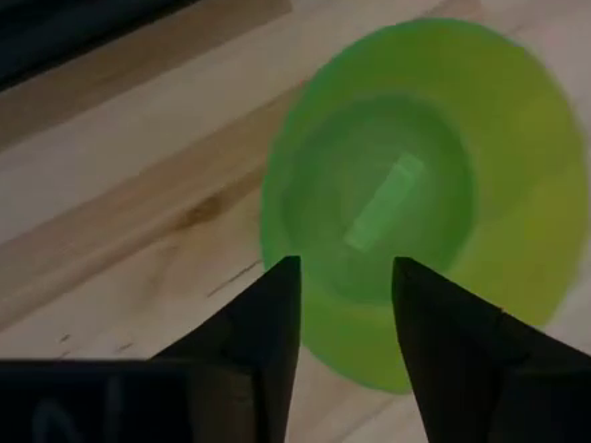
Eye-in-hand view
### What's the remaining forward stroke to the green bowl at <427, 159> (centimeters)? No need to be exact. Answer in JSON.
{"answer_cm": 8}

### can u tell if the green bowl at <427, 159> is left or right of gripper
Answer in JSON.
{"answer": "right"}

